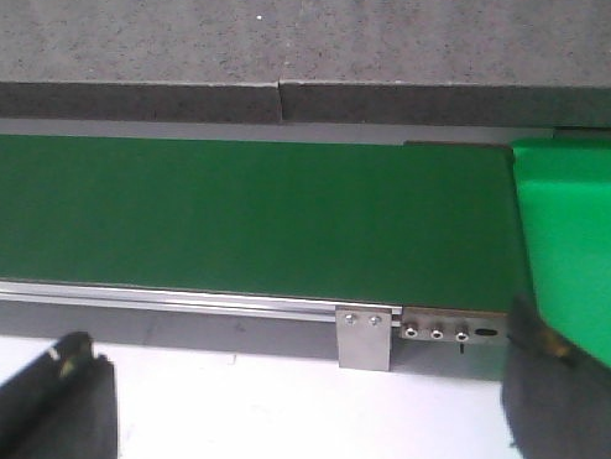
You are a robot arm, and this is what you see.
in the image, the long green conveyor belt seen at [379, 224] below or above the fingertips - above
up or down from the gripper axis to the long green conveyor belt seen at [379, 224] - down
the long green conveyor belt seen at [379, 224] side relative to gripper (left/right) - right
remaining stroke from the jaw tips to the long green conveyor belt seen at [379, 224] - 279 mm
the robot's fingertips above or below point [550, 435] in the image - above
